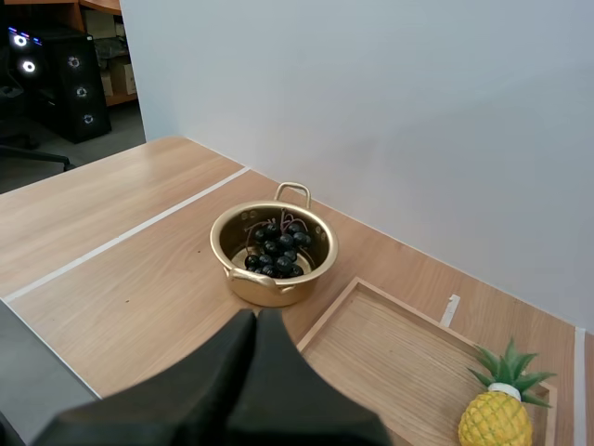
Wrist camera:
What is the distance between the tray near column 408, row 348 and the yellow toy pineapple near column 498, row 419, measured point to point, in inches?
About 5.0 in apart.
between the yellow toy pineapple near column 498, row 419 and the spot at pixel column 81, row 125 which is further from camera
The spot at pixel column 81, row 125 is further away.
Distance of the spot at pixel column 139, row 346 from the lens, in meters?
Maybe 0.402 m.
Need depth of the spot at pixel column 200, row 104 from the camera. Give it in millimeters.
Maybe 731 mm.
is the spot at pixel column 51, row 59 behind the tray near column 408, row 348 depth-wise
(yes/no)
Yes
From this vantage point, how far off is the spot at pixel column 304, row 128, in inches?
Close to 24.2 in.
